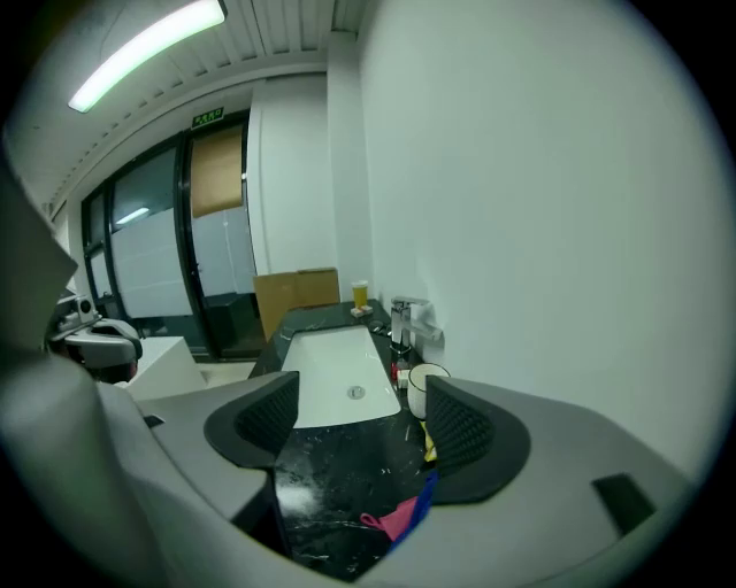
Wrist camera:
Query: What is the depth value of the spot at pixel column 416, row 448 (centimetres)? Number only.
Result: 23.0
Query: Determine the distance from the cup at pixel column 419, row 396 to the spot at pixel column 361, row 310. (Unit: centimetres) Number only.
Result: 53.6
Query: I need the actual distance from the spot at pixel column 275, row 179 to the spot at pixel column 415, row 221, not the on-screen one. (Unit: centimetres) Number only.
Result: 114.3
